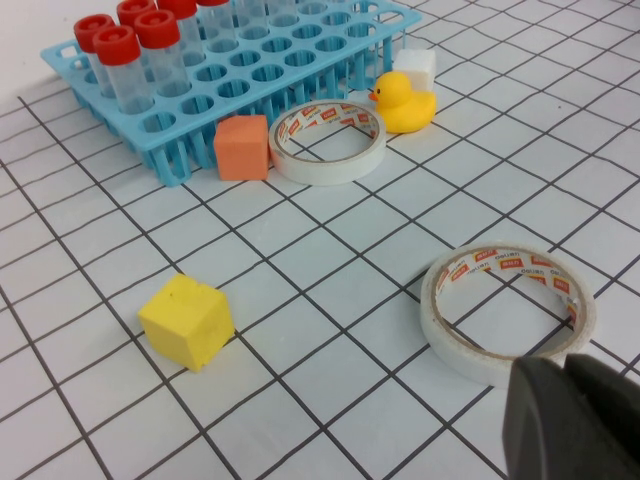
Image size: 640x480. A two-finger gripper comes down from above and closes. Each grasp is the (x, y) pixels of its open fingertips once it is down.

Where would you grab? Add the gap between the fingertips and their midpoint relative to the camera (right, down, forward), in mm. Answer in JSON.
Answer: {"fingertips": [[147, 384], [224, 287]], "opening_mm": 75, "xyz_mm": [-76, 49, 347]}

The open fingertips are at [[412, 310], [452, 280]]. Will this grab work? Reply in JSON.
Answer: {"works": false, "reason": "finger_hits_object"}

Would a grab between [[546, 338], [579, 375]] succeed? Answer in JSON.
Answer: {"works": true}

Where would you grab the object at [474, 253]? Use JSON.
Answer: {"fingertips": [[404, 288], [461, 301]]}

